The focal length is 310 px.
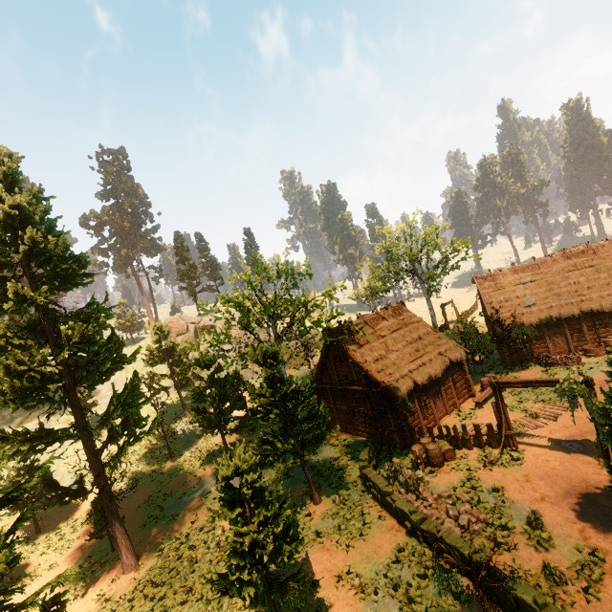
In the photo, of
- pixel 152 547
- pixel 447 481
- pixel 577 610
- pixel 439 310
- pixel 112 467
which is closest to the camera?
pixel 577 610

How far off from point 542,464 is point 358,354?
10.4 m

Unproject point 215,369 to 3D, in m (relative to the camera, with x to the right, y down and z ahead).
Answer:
(-6.89, 4.85, 23.34)

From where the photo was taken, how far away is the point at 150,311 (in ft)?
219

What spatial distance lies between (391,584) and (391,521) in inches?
111

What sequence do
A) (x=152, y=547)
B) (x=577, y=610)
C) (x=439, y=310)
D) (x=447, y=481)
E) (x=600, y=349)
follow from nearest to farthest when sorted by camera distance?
(x=577, y=610)
(x=447, y=481)
(x=152, y=547)
(x=600, y=349)
(x=439, y=310)

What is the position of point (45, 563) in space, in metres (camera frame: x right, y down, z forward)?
(-16.61, 16.42, 19.50)

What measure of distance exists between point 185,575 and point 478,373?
25.4 meters

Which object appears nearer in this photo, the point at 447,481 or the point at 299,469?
the point at 447,481

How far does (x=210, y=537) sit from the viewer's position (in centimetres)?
1623

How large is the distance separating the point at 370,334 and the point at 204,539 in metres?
15.6

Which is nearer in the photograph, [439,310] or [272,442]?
[272,442]

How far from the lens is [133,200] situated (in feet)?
211

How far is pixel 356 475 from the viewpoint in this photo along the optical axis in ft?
56.2

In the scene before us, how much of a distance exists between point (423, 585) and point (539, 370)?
19.9 m

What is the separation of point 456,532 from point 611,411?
6.67 meters

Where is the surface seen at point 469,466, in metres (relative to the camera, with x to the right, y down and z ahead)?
(8.03, 7.89, 15.07)

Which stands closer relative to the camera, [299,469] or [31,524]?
[299,469]

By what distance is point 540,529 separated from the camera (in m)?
10.7

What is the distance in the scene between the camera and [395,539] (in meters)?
12.1

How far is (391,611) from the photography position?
9.49 m

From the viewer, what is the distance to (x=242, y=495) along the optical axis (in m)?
10.7

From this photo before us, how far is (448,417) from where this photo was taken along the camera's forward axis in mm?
20516
